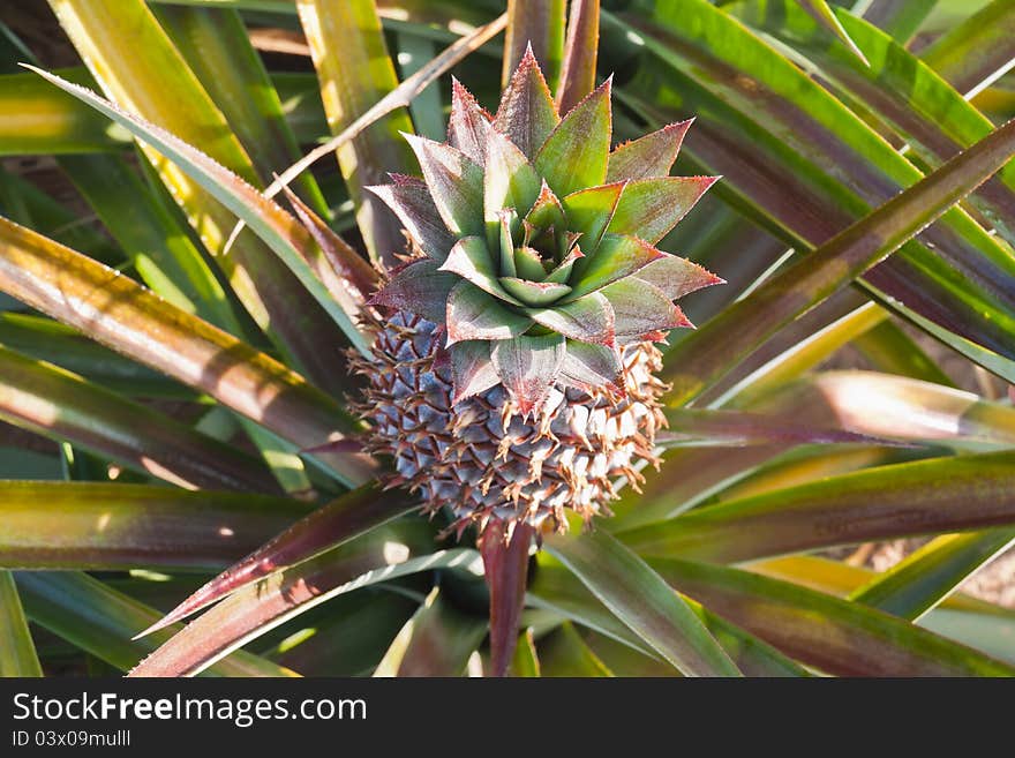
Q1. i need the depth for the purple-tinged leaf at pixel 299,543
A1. 529 mm

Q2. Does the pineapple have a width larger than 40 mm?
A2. yes

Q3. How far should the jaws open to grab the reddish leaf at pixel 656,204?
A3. 19 mm

